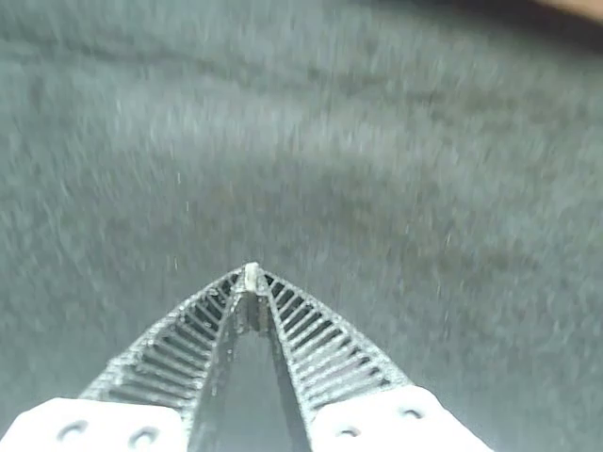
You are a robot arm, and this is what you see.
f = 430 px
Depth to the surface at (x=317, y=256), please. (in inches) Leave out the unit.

6

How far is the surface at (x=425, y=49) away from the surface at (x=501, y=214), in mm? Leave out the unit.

73

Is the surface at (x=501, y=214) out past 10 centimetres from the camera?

Yes.

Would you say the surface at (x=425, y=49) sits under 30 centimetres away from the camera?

Yes.

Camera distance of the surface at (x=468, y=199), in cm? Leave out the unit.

16

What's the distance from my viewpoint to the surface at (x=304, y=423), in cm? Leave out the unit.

8

